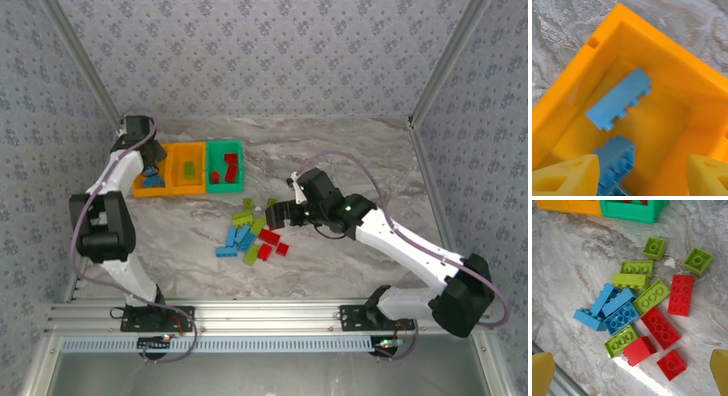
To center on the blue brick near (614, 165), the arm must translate left.
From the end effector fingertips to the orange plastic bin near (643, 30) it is 88 mm.
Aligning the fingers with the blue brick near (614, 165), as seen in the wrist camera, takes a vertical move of 40 mm down.
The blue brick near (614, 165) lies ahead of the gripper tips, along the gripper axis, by 38 mm.
